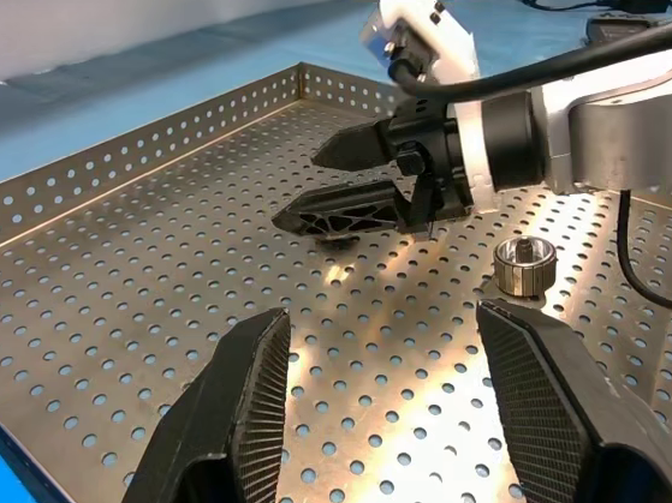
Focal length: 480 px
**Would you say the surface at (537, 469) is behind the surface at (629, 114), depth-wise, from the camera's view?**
no

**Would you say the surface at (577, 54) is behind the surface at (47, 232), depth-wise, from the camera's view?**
no

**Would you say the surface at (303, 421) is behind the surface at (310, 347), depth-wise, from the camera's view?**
no

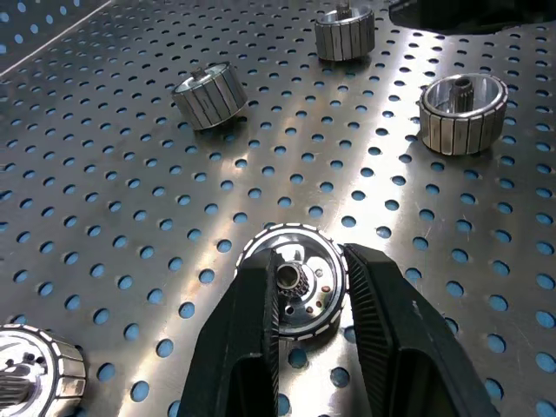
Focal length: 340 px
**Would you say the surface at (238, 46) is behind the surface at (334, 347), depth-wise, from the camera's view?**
yes

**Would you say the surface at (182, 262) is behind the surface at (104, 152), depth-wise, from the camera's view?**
no

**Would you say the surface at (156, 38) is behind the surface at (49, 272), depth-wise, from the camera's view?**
yes

